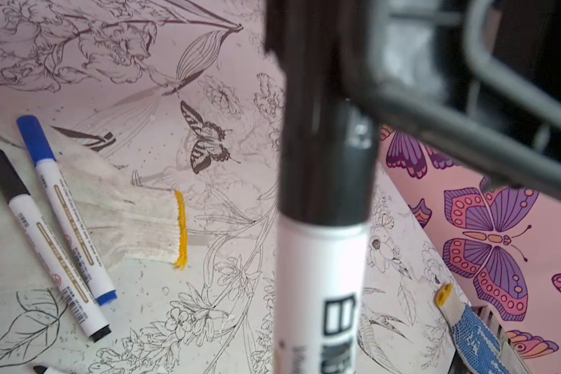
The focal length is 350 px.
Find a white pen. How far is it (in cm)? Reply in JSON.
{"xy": [65, 211], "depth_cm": 24.2}
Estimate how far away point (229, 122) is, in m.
0.430
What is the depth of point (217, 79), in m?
0.454
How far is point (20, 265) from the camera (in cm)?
22.6
